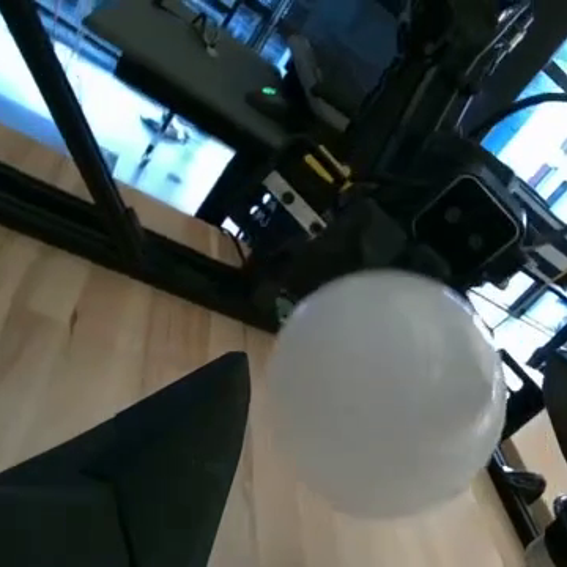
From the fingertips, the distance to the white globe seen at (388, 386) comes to 0.2 inches.
